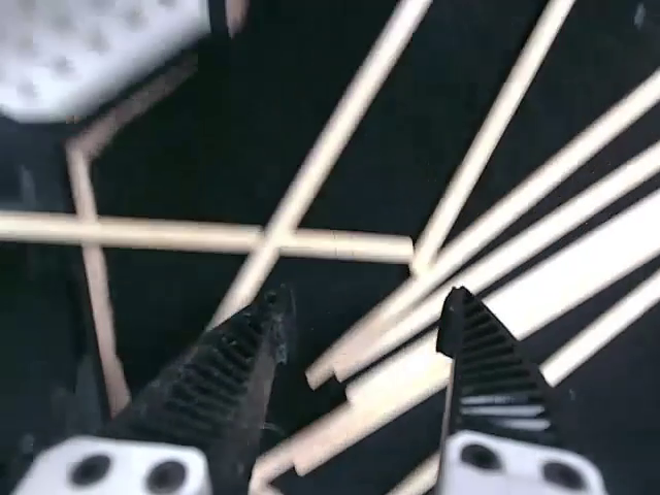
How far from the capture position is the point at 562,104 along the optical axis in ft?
0.47

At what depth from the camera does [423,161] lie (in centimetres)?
14.5

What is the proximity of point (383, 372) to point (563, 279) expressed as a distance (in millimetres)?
68

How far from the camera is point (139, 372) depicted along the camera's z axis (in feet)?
0.53

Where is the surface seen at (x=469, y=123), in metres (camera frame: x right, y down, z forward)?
(0.044, -0.036, 0.143)

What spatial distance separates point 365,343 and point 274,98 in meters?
0.09

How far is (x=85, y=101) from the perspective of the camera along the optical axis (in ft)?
0.39

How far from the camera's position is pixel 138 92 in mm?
135

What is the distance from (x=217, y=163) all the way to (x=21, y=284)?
74 millimetres

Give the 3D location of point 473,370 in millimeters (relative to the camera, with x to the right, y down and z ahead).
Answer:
(31, 27, 96)

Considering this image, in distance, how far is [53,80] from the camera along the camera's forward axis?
0.382ft

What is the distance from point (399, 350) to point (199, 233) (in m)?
0.08

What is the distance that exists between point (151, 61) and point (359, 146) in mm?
62

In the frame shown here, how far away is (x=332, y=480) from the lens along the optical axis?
0.17 metres

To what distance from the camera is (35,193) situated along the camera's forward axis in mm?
138

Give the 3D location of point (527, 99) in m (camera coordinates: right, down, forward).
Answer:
(0.061, -0.042, 0.141)

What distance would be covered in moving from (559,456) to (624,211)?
0.11 metres

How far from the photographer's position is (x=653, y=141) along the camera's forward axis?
5.76 inches
